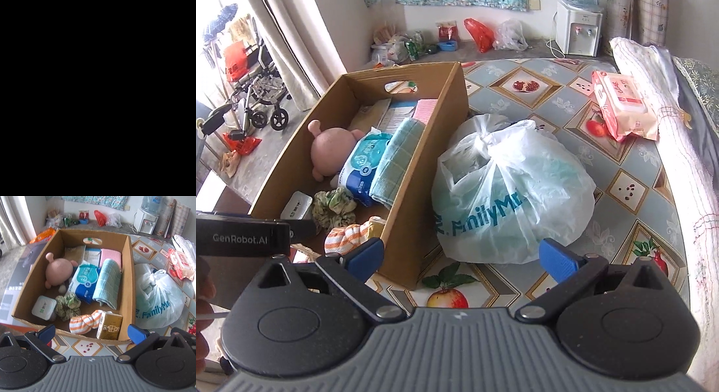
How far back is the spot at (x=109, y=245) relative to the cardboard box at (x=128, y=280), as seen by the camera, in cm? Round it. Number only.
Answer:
13
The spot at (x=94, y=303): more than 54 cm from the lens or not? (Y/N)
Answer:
N
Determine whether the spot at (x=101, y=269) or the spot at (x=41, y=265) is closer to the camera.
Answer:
spot at (x=41, y=265)
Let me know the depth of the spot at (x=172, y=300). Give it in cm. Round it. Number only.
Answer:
28
